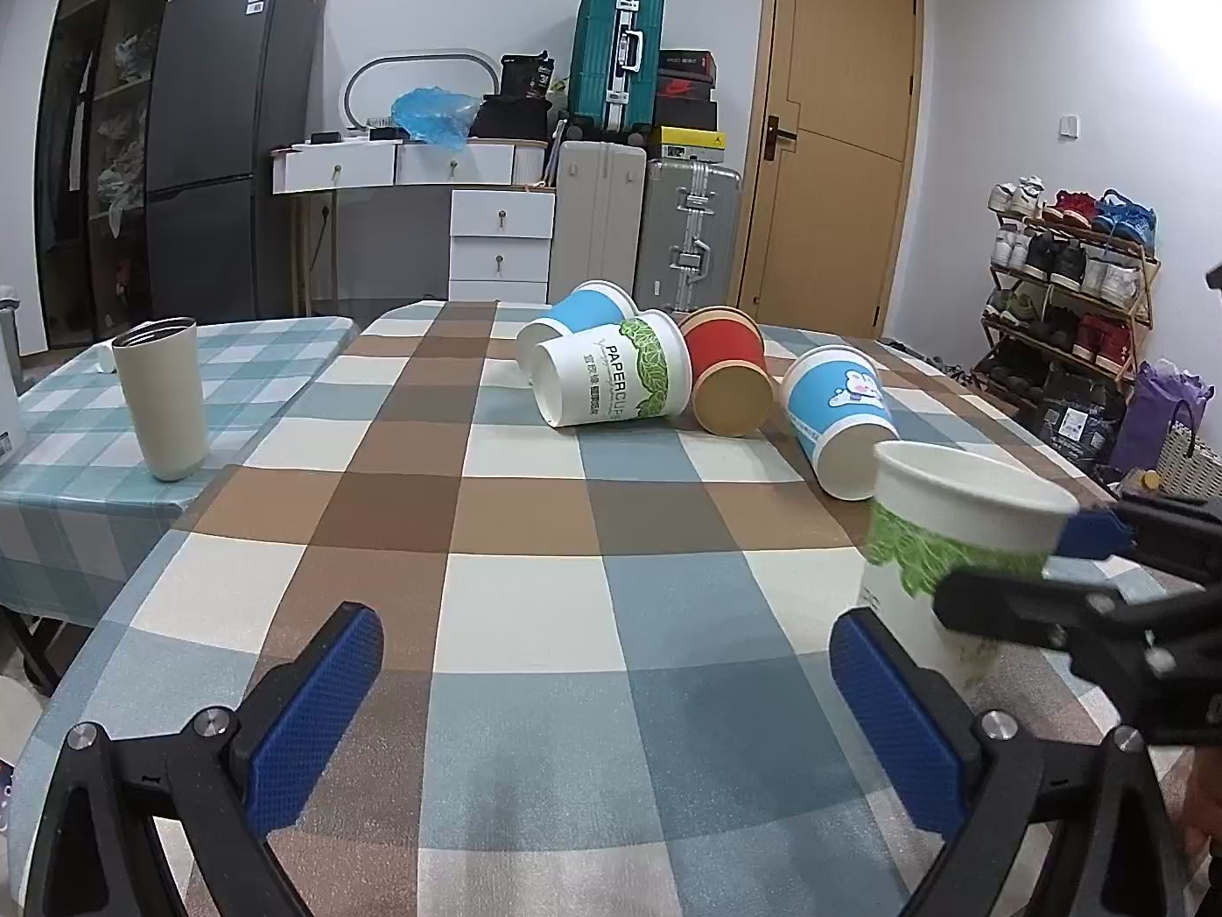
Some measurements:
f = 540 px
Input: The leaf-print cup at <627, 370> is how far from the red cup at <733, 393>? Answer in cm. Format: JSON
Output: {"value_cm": 8.2}
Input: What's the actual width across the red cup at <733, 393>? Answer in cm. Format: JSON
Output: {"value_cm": 5.4}
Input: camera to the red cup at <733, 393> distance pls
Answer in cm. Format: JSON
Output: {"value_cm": 37.9}
